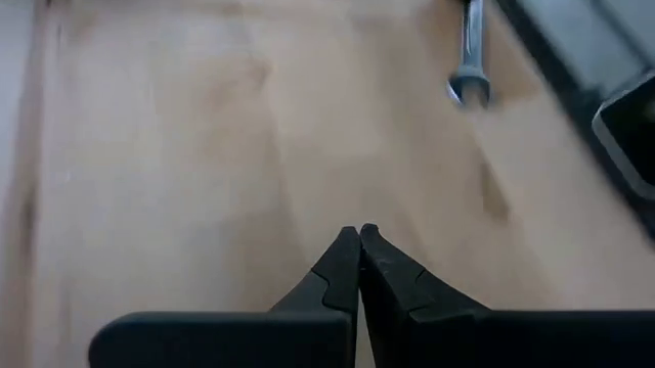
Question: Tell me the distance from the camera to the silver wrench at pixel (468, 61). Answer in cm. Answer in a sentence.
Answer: Its depth is about 16.5 cm.

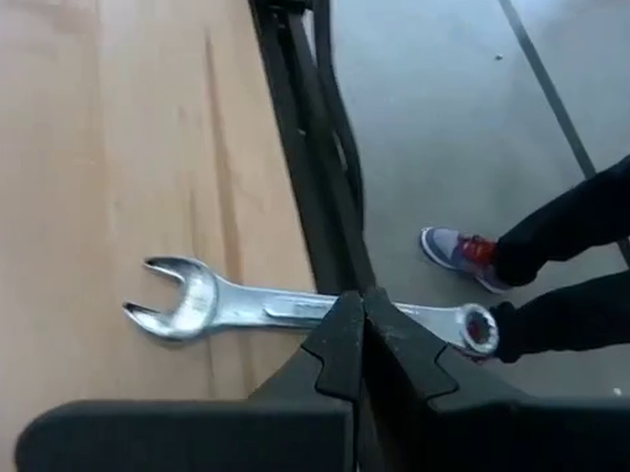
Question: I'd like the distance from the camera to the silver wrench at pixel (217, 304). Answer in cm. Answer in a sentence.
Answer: That's 11.1 cm.

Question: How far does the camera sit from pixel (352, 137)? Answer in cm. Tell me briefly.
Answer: Somewhere near 15.0 cm.

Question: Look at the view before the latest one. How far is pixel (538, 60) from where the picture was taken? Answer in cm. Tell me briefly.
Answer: About 17.3 cm from the camera.

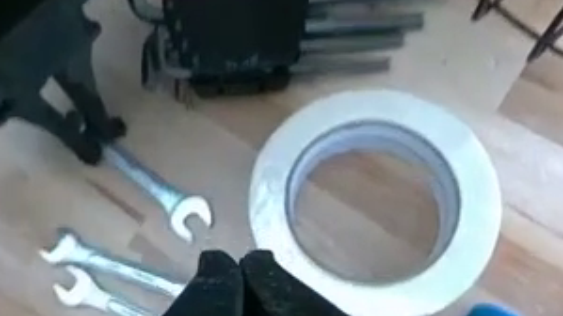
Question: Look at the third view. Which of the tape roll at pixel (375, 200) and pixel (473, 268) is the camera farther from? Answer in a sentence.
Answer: The tape roll at pixel (375, 200) is deeper.

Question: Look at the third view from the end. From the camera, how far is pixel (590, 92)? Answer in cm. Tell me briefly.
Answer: Roughly 16.7 cm from the viewpoint.

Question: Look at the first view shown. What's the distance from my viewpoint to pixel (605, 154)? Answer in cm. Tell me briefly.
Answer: Close to 15.0 cm.

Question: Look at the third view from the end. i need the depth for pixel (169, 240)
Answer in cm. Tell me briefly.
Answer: About 11.8 cm.

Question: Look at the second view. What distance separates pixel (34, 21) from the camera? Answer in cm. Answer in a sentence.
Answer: That's 12.9 cm.

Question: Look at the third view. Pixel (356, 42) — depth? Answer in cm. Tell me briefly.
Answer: Looks like 36.1 cm.

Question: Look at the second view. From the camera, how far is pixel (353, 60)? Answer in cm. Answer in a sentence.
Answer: It's roughly 123.6 cm from the lens.

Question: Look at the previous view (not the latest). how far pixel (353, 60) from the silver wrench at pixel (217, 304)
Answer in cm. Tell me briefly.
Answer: Best guess: 125.0 cm.

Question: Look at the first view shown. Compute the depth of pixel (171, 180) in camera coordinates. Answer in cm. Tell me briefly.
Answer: Around 12.7 cm.

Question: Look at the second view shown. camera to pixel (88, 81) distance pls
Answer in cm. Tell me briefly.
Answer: 12.7 cm, roughly.

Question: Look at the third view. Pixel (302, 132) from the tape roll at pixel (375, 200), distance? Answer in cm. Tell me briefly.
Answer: Somewhere around 5.7 cm.

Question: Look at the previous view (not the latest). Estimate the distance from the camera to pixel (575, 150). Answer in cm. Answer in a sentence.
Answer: Pixel (575, 150) sits about 144.5 cm away.

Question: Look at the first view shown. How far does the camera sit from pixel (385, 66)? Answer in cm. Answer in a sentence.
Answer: The depth is 16.1 cm.

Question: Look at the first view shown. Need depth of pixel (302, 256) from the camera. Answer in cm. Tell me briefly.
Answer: 12.1 cm.

